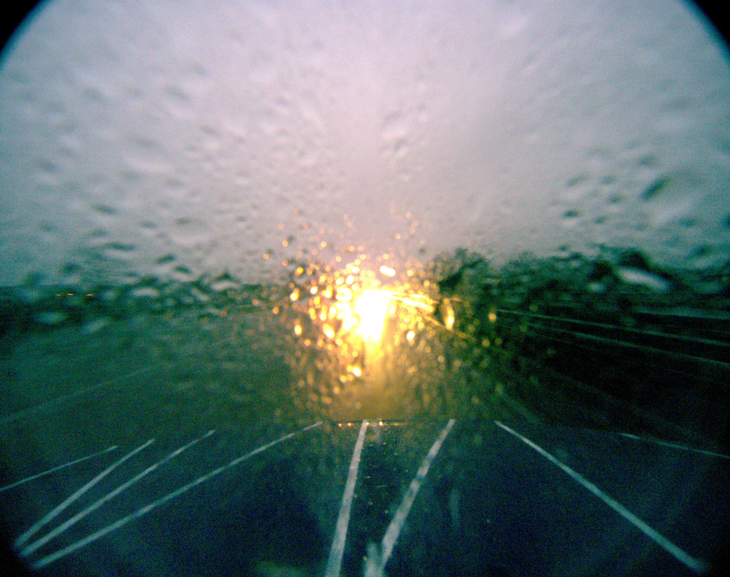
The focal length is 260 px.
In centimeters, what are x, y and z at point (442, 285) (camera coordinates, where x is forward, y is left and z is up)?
(7404, -2201, 174)

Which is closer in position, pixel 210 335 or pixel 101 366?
pixel 101 366

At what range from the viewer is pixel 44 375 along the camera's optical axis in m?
5.82

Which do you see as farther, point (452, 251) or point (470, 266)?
point (452, 251)

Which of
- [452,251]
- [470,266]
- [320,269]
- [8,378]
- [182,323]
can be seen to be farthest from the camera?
[320,269]

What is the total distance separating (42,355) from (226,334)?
5068 millimetres

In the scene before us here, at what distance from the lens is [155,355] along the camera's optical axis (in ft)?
24.5

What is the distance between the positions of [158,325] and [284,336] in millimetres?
10007

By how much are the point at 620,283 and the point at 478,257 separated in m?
21.4

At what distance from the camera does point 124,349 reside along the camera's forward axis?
8396mm

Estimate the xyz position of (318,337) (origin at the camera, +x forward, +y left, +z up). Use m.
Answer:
(9.29, 1.72, -1.66)

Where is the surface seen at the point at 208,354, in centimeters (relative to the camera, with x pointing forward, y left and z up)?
(721, 445, -177)

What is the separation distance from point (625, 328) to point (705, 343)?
993 millimetres

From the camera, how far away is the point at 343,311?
65.5ft

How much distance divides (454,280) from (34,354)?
65.3 meters

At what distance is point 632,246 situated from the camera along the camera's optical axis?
40873mm

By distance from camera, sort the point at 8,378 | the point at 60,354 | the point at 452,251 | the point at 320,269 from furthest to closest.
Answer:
the point at 320,269
the point at 452,251
the point at 60,354
the point at 8,378

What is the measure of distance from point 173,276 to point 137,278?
138ft

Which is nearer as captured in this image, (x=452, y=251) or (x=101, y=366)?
(x=101, y=366)

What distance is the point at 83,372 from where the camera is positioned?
6.00 m

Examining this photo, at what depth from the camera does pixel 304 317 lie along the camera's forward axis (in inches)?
652

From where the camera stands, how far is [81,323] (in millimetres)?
17019

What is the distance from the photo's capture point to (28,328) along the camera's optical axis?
15972 mm
